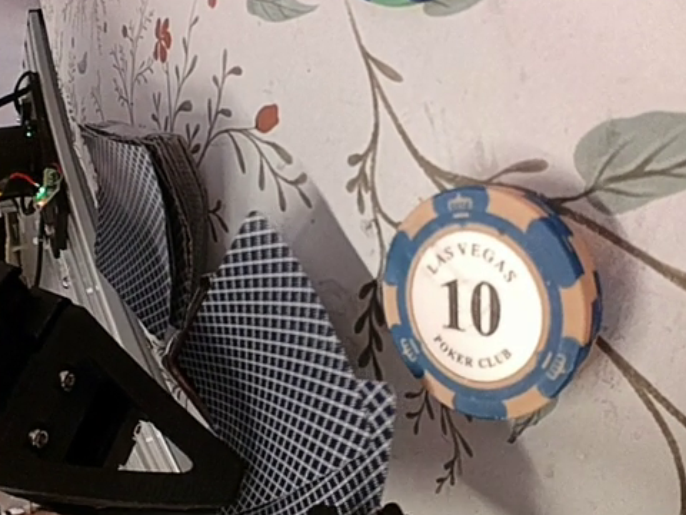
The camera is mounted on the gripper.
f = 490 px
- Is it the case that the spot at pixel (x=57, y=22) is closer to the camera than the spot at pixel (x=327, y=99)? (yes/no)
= No
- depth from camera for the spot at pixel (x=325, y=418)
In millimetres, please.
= 110
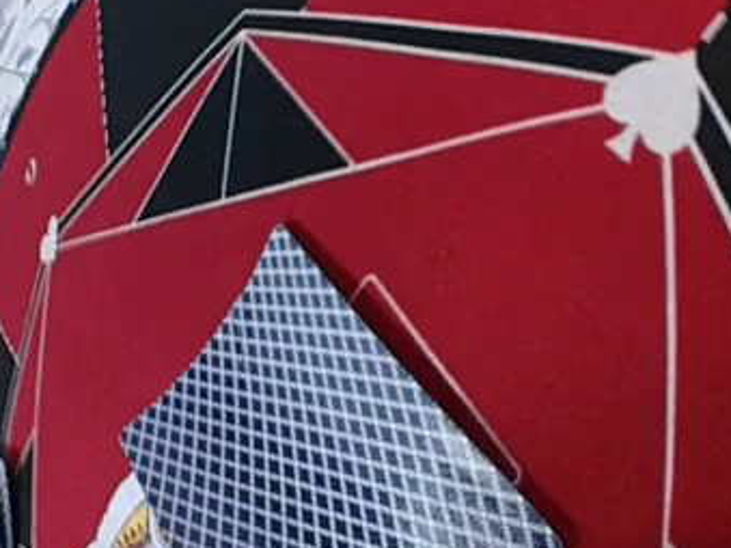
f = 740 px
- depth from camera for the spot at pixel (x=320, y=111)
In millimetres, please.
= 144
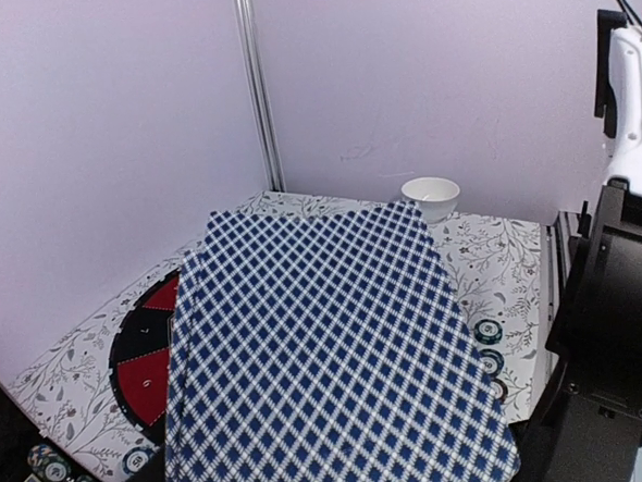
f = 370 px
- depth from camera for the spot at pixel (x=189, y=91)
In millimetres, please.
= 724
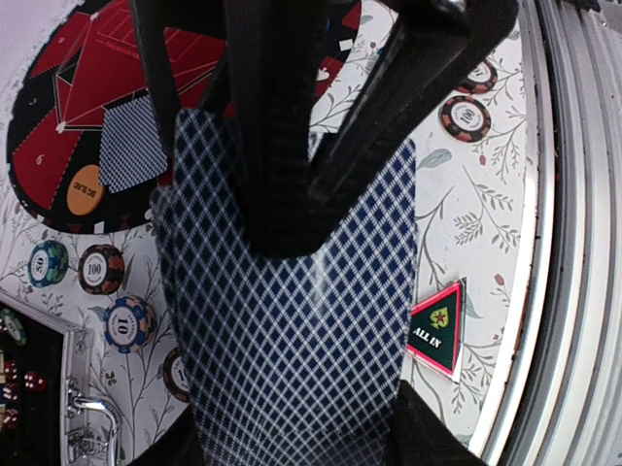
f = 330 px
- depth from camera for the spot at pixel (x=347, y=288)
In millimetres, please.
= 78
